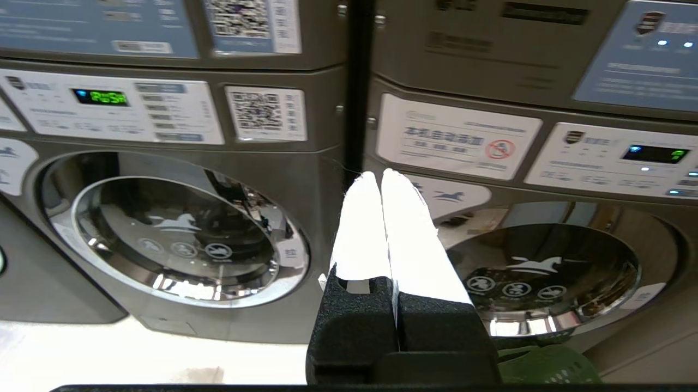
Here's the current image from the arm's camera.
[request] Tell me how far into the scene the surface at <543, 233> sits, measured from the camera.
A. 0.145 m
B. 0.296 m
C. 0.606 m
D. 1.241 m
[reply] C
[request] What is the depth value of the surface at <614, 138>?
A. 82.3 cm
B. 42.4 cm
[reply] B
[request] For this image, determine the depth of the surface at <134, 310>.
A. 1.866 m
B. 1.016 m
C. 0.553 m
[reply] B
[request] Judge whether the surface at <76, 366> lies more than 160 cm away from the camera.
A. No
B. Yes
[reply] A
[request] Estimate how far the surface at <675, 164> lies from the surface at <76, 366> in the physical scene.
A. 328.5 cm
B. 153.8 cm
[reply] B
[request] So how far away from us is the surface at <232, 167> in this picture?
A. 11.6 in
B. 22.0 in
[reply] B
